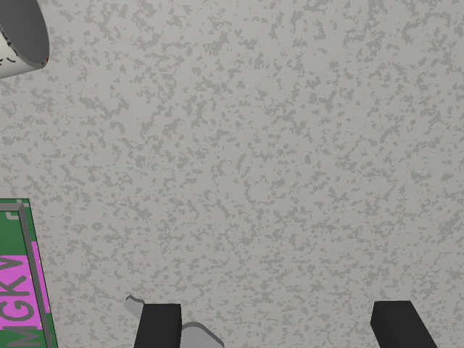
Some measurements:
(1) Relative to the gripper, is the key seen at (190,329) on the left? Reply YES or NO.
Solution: YES
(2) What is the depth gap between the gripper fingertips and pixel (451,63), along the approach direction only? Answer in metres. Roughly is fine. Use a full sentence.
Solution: In the pointing direction, the distance still to close between the jaws and pixel (451,63) is 0.03 m.
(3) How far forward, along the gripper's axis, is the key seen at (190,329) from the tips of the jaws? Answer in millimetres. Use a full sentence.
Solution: The axial distance from the jaws to the key seen at (190,329) is 25 mm.
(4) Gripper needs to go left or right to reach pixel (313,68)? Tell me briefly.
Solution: Pixel (313,68) lies to the gripper's right.
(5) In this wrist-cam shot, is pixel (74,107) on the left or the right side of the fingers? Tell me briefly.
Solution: To reach pixel (74,107), the hand has to go left.
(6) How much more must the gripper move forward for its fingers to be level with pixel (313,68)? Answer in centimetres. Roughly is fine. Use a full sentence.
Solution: In the gripper's forward direction, the gap from the tips to pixel (313,68) measures 3 cm.
